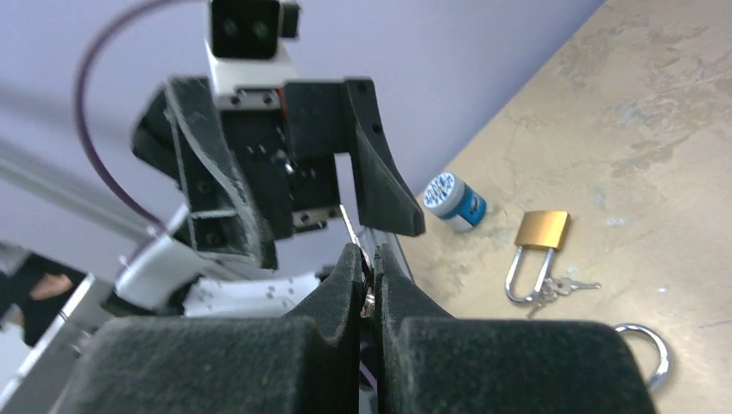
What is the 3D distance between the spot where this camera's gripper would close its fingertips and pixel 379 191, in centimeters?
7.4

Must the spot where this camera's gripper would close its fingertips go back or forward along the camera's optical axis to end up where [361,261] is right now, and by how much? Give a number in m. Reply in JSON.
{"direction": "back", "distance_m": 0.028}

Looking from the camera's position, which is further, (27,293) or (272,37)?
(27,293)

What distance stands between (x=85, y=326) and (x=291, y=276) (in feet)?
2.12

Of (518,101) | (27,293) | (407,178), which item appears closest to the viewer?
(518,101)

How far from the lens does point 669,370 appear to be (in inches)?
11.41

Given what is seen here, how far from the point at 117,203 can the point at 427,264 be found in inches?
22.44

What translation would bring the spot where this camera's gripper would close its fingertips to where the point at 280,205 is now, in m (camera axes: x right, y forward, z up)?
(-0.056, 0.082, 0.020)

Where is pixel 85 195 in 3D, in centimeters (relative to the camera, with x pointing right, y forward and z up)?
(-51.0, 65.9, 3.2)

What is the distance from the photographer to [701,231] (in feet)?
1.06

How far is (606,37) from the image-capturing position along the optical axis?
0.54 m

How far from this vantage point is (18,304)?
0.94 meters

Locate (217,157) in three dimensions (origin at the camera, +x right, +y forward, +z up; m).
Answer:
(-0.076, 0.182, 0.027)

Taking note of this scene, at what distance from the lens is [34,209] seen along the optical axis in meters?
0.79

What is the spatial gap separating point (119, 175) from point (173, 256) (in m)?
0.37

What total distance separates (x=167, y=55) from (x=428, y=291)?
1.754 feet

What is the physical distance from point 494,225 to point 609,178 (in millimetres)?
152

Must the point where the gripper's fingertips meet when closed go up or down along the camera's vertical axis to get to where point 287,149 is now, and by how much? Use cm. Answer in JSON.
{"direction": "up", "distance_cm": 5.6}

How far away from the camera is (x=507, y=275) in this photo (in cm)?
45.8

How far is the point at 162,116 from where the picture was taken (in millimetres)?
266

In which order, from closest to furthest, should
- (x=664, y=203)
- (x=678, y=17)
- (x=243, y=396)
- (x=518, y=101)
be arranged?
(x=243, y=396), (x=664, y=203), (x=678, y=17), (x=518, y=101)

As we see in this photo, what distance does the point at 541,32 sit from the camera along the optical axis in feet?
2.07

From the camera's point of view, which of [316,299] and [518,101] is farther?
[518,101]

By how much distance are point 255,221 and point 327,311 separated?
0.09m

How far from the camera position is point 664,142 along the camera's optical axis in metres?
0.39

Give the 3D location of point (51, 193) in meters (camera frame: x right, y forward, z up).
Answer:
(-0.545, 0.628, 0.033)
